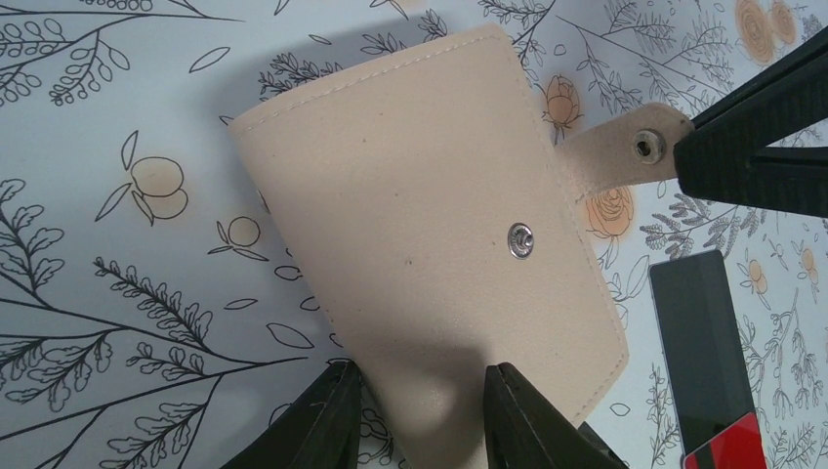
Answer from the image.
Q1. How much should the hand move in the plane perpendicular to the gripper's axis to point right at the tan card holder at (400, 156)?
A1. left: 0.005 m, then up: 0.048 m

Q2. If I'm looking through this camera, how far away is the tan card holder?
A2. roughly 0.090 m

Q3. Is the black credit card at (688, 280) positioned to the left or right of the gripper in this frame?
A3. right

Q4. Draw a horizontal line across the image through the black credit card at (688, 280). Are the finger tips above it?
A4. no

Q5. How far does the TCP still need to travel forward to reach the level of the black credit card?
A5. roughly 0.077 m

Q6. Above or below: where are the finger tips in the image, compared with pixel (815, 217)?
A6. below

